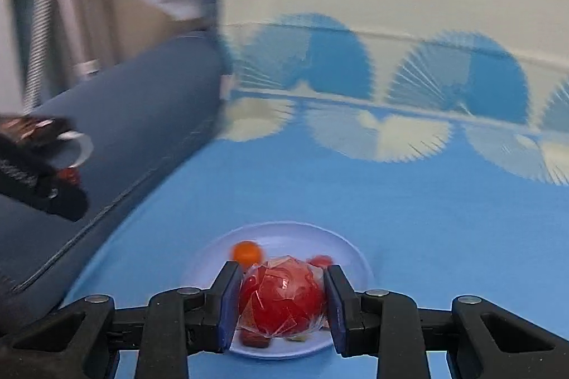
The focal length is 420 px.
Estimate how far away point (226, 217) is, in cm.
57.4
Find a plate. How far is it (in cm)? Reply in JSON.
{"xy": [304, 241], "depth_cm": 50.1}
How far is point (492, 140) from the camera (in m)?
0.686
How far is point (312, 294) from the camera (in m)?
0.129
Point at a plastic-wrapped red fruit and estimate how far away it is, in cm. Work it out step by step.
Pixel: (282, 291)
Opposite edges: (282, 257), (282, 336)
Size in pixels = 336 − 257 = 79 px
Real size ≈ 2.6 cm
Distance = focal length × real size ÷ size in pixels = 420 × 2.6 ÷ 79 = 13.8 cm
